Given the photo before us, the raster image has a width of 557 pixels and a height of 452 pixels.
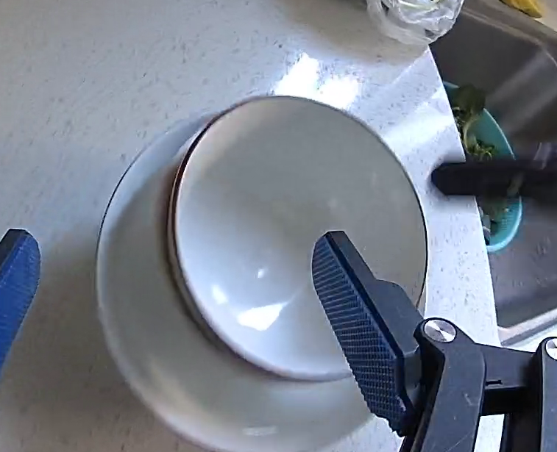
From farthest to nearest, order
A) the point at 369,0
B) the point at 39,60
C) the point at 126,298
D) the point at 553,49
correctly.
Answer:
the point at 553,49 → the point at 369,0 → the point at 39,60 → the point at 126,298

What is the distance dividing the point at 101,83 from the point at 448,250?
0.995ft

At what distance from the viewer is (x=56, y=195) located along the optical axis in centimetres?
23.3

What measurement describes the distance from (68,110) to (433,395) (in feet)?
0.825

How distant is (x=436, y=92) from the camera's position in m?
0.437

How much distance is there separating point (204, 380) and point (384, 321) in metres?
0.109

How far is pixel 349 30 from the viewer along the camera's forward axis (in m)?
0.401

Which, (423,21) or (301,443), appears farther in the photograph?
(423,21)

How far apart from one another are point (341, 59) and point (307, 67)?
4.5cm

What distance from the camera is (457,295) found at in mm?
367

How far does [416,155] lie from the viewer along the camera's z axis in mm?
391

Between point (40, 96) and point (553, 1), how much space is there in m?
0.942

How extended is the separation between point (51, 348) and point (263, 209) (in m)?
0.131

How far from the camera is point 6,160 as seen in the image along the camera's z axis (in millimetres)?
223

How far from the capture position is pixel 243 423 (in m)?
0.187

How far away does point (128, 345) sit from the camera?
0.177 metres

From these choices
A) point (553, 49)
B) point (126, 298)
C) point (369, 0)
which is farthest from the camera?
point (553, 49)

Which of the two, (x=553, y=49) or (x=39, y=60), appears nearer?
(x=39, y=60)

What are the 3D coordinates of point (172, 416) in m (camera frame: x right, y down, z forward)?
(-0.040, 0.081, 0.177)

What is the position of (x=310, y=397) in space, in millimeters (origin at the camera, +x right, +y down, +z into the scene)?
(17, 77, 198)

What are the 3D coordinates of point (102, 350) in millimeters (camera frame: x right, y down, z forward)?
(-90, 70, 229)

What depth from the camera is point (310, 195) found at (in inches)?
8.56

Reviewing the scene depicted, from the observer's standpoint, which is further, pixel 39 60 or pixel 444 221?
pixel 444 221
